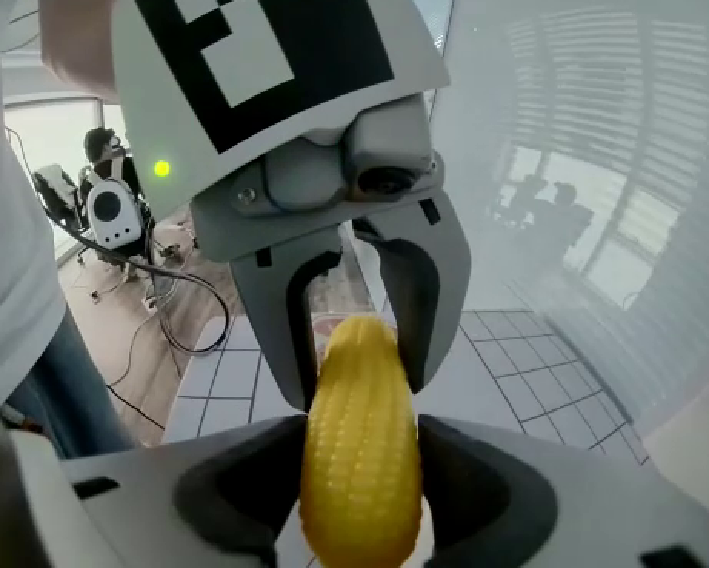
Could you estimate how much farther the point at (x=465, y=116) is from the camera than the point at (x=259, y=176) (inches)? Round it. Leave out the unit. 20
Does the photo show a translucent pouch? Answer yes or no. No
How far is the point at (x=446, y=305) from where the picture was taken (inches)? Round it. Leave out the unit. 4
